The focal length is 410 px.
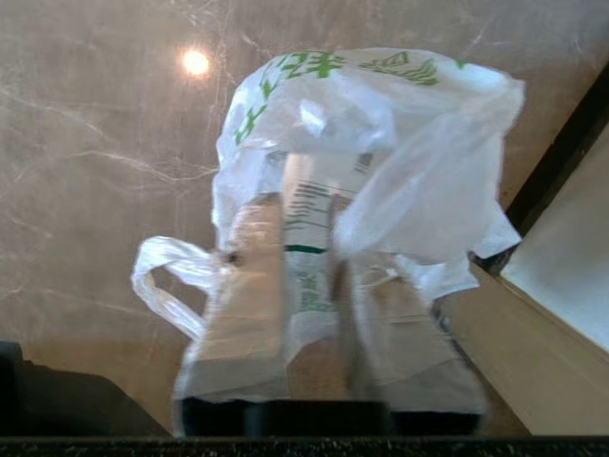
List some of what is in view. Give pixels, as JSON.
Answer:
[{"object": "thin white plastic trash bag", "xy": [370, 146]}]

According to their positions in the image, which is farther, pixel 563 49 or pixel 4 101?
pixel 563 49

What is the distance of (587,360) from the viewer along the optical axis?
332 millimetres

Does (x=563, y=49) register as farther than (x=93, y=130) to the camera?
Yes

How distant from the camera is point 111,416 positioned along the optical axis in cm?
53.9

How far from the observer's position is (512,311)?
1.387 ft

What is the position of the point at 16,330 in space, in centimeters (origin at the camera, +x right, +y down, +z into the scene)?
(-37.4, 13.2, 49.3)

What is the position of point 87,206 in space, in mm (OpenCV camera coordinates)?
(-259, -26, 463)

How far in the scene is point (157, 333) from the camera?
0.515 meters

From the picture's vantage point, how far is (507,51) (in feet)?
1.579

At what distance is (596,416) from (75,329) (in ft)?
1.771

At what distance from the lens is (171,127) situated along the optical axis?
45.3 cm

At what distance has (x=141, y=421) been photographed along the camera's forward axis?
0.549 meters

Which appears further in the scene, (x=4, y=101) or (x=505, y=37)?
(x=505, y=37)

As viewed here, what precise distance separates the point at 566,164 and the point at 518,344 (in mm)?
211

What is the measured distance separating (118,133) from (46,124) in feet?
0.265

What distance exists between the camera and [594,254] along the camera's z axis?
385 millimetres

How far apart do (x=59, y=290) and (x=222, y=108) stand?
0.996ft
